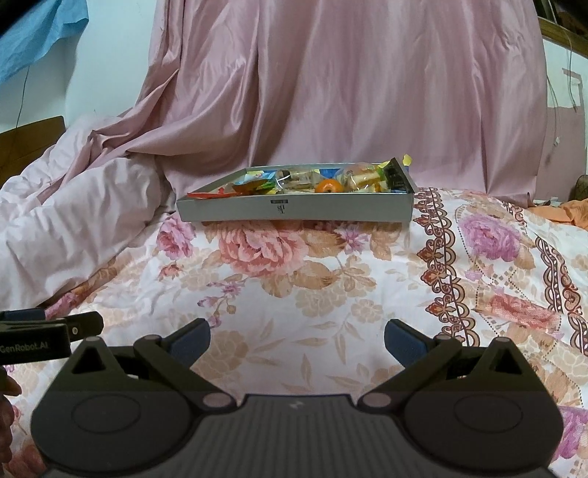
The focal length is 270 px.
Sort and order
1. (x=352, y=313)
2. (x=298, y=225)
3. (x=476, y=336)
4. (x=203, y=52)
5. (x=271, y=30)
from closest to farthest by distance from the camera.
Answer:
(x=476, y=336) → (x=352, y=313) → (x=298, y=225) → (x=271, y=30) → (x=203, y=52)

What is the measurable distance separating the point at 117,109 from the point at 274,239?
1.019 meters

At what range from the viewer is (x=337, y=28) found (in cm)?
50.1

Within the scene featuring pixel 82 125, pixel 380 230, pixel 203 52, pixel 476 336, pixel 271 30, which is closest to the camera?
pixel 476 336

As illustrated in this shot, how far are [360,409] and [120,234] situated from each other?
0.517m

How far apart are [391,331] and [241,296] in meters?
0.245

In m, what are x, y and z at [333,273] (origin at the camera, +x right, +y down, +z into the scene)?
(0.046, 0.024, 0.348)

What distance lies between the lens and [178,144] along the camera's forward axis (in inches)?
19.05

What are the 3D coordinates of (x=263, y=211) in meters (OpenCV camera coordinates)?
(-0.046, -0.058, 0.357)

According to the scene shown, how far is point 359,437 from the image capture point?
0.145ft

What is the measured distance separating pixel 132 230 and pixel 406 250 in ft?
1.602

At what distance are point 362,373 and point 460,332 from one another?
109 mm

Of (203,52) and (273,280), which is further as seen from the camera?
(203,52)

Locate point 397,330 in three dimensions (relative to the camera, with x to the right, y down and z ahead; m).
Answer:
(0.044, 0.034, 0.112)

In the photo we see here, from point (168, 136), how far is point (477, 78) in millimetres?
762

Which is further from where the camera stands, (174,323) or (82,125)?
(82,125)

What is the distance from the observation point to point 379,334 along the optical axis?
255 millimetres

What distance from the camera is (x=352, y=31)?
47.7 centimetres

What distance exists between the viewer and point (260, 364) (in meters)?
0.239

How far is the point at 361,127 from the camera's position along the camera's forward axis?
0.573m

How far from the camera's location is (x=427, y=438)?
0.132 feet

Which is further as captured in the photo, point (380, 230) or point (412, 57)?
point (412, 57)

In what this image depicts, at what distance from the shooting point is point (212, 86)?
1.777ft
